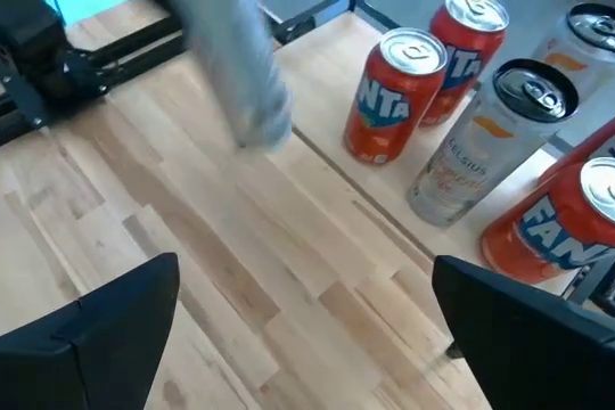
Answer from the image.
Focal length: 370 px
1. Cutting away the image from the top down, is the white can near (525, 101) gone before the orange can near (571, 226)?
[a] yes [b] no
[a] yes
2. If a printed copy of the photo were rotated by 180 degrees twice, where would the white can near (525, 101) be, left or right?
[a] left [b] right
[b] right
3. In OpenGL-style texture coordinates with v = 0 at the bottom of the image, which has the smaller v, the orange can near (571, 226) or the white can near (525, 101)?
[a] the white can [b] the orange can
[b] the orange can
